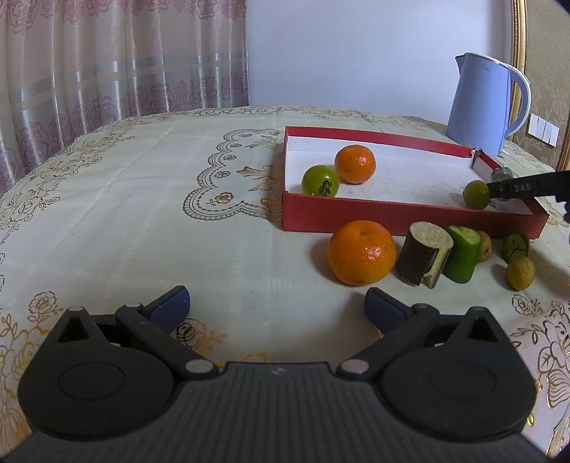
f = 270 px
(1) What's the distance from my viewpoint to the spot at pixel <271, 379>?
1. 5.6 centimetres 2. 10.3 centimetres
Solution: 1.
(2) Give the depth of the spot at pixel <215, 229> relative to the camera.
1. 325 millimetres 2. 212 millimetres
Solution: 2.
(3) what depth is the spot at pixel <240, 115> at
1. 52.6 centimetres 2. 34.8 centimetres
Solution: 1.
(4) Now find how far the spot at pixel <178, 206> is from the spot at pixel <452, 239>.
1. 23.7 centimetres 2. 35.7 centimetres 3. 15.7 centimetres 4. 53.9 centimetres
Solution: 1.
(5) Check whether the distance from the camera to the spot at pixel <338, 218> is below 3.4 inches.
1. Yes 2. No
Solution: 2.
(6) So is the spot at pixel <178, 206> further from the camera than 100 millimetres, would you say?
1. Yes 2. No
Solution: 1.
